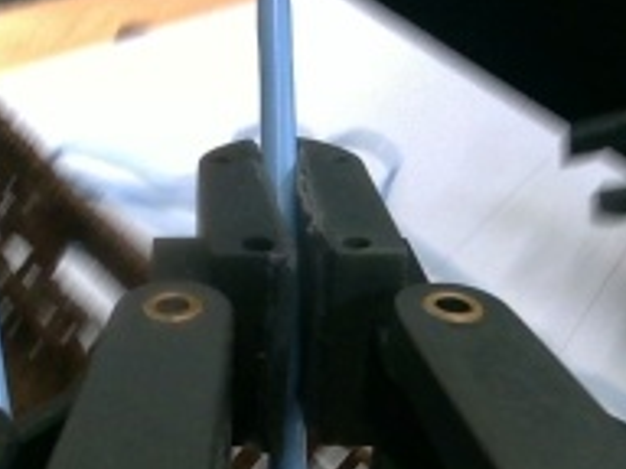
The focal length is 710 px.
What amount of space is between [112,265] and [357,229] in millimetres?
179

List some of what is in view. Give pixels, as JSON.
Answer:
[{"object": "hanger wire", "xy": [275, 37]}]

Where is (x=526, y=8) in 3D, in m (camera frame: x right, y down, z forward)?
(0.313, -0.337, 1.117)

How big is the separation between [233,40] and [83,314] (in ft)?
1.265

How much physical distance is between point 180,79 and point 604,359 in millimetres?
355

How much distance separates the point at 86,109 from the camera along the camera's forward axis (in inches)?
18.49

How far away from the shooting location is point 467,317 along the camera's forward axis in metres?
0.079

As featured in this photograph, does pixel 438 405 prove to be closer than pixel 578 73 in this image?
Yes

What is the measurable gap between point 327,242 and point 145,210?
1.143 ft

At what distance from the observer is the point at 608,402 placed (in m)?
0.450

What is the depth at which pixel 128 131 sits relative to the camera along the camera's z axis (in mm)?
469

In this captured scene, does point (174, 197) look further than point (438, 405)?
Yes

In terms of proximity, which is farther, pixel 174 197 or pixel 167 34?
pixel 167 34

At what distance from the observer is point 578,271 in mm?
538

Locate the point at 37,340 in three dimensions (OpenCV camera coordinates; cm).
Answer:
(-12.1, 4.7, 29.7)

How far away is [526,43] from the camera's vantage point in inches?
44.71

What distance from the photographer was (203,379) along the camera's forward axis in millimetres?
66

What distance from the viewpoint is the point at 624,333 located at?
50.4cm
